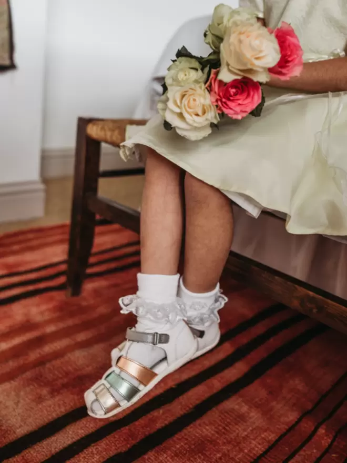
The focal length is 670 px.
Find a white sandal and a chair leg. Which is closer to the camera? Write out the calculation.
White sandal: pixel (142, 374), depth ≈ 93.9 cm
Chair leg: pixel (81, 208), depth ≈ 121.9 cm
Depths: 93.9 < 121.9
Closer to the camera: white sandal
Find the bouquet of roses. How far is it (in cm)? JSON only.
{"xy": [227, 72], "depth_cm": 80.5}
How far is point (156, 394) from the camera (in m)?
0.984
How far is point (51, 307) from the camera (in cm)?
120.4
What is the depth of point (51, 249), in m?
1.482
